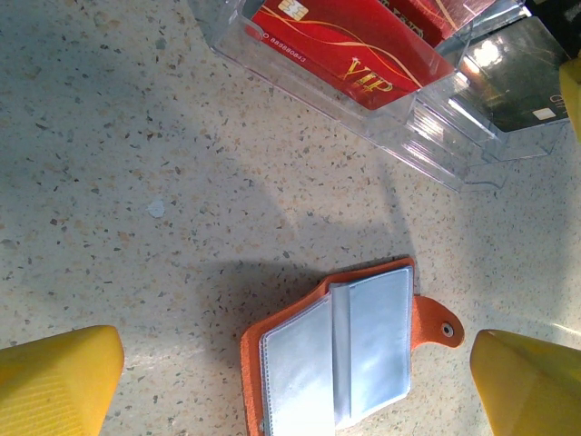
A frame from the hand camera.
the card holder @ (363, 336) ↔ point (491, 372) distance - 13.7 cm
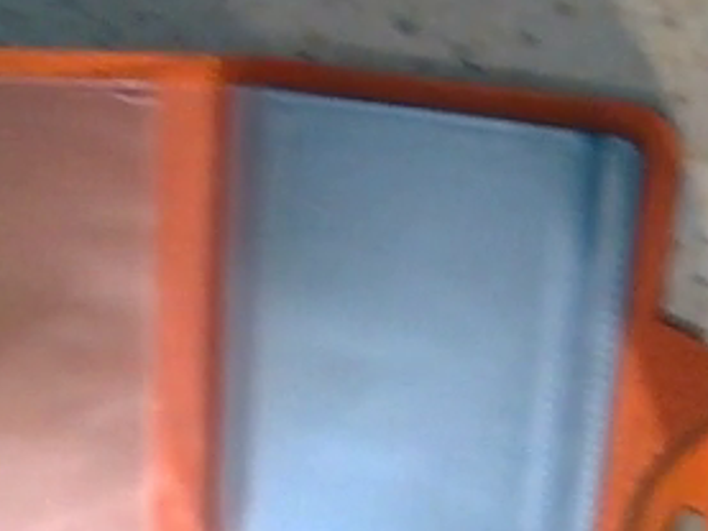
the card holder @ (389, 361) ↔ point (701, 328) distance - 4.9 cm
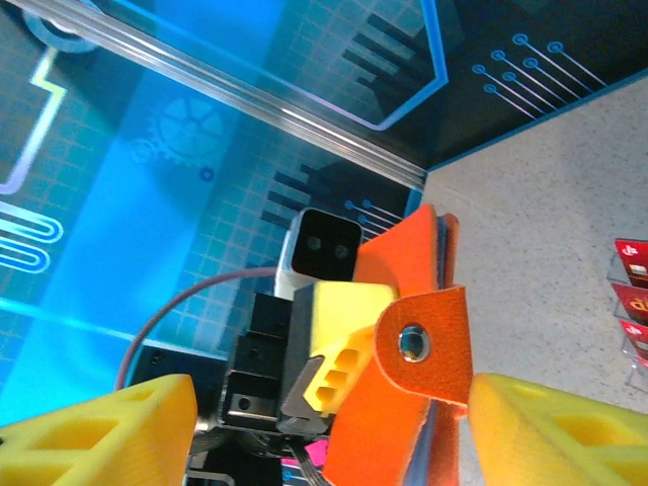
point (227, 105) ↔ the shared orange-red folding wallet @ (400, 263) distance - 73.0 cm
